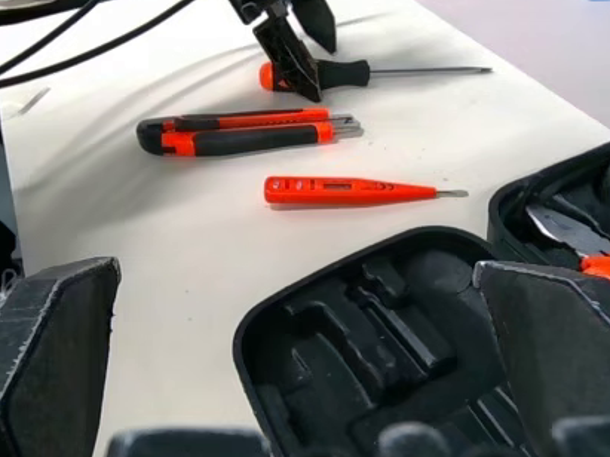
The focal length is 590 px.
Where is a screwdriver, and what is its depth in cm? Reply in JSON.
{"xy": [282, 189], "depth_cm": 34.7}
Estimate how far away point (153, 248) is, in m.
0.353
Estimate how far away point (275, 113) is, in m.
0.402
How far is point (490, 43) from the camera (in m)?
0.465
